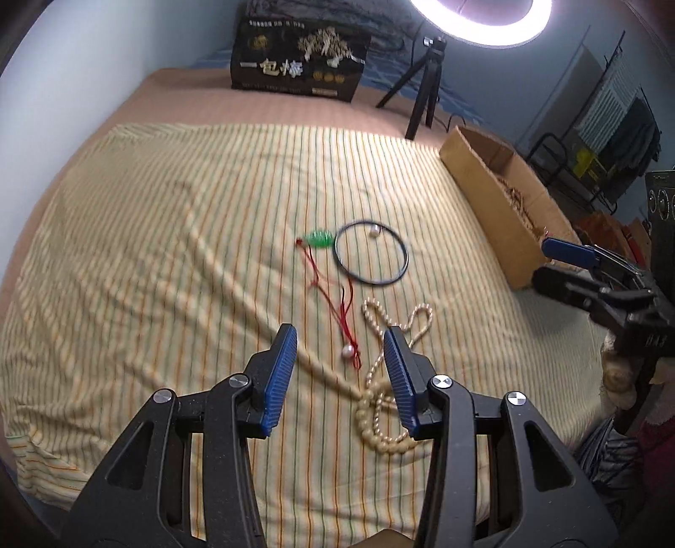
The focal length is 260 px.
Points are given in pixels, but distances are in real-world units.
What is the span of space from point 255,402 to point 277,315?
0.375ft

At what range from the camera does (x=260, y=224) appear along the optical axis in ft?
0.721

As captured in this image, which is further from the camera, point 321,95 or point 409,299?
point 321,95

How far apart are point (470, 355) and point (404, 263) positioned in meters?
0.105

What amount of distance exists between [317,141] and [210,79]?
0.325 meters

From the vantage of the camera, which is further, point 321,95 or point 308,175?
point 321,95

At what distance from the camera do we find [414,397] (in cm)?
7.2

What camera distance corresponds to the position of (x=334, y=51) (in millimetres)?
340

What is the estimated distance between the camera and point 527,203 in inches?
14.30

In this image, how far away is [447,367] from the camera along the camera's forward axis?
7.45 inches

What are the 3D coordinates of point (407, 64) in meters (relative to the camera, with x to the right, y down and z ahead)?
(0.355, -1.029, 0.996)

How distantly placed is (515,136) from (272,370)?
8.188 ft

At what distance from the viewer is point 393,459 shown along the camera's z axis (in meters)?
0.143

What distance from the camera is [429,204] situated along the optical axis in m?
0.296

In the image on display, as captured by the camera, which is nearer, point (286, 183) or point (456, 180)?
point (286, 183)

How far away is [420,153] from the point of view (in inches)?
14.52

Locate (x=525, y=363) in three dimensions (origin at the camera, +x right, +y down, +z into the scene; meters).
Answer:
(0.197, 0.102, 0.209)

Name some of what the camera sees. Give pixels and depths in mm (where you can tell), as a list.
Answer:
- bed (169,236): 189 mm
- box (498,198): 261 mm
- red cord (344,308)
- pearl strand (378,403)
- black ring (371,253)
